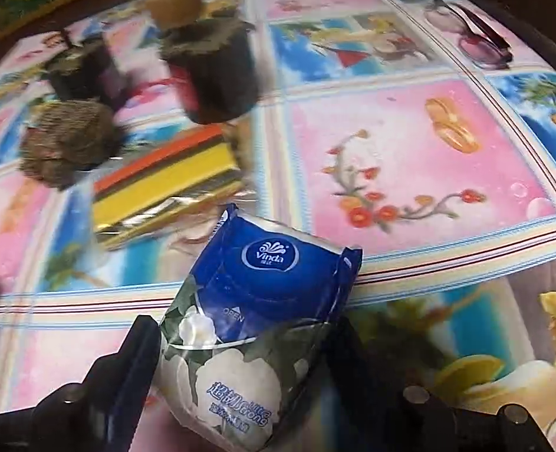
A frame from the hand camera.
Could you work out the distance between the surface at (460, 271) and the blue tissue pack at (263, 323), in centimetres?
Looks like 9.3 cm.
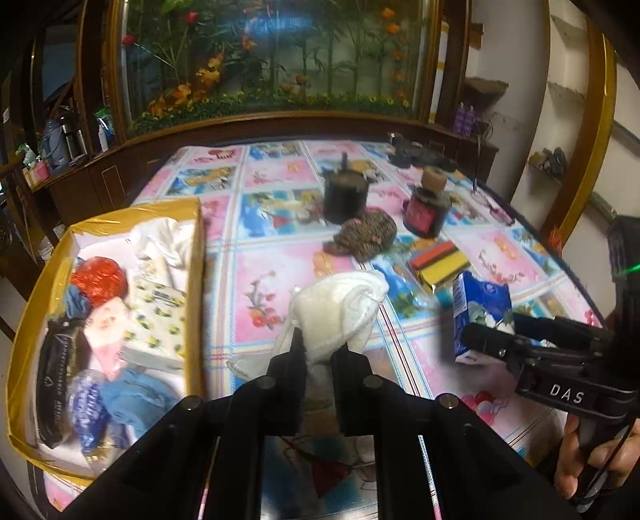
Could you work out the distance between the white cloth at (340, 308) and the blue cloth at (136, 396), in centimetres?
Looks like 14.2 cm.
